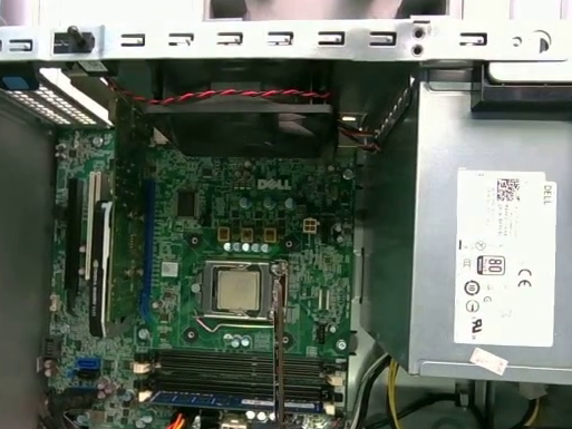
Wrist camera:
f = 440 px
Side to side, the width of the CPU socket is about 5.4cm.
From the lens, the CPU socket is about 34.4cm away.
